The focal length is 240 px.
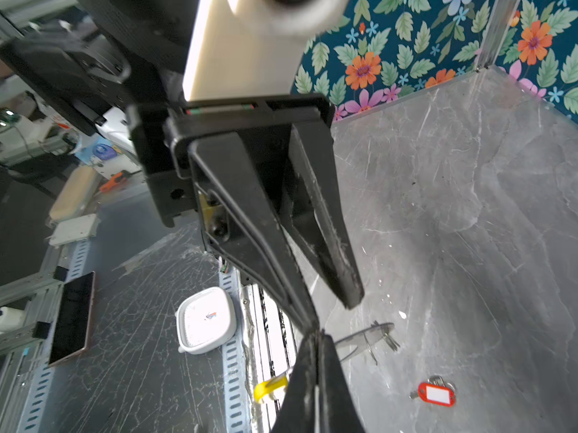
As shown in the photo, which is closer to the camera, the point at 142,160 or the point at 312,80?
the point at 142,160

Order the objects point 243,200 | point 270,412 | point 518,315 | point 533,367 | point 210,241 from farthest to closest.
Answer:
point 518,315, point 533,367, point 210,241, point 243,200, point 270,412

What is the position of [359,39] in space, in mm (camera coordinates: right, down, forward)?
(178, -417, 581)

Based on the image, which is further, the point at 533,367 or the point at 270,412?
the point at 533,367

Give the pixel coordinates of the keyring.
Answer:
(437, 393)

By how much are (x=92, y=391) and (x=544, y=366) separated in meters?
0.73

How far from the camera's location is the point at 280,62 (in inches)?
4.17

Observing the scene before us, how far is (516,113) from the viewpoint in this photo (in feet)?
1.73

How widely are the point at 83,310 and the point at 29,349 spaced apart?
120 mm

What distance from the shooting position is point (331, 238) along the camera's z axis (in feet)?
0.32

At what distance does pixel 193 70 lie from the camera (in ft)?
0.33

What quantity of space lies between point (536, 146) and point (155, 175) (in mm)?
709

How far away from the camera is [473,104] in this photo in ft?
1.88

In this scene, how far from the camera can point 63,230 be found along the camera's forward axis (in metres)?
0.69

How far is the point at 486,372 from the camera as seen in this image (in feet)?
1.08

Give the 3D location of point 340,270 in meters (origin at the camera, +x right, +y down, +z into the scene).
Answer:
(0.021, 0.020, 0.095)

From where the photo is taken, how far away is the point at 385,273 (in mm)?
436

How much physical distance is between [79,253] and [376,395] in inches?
28.74
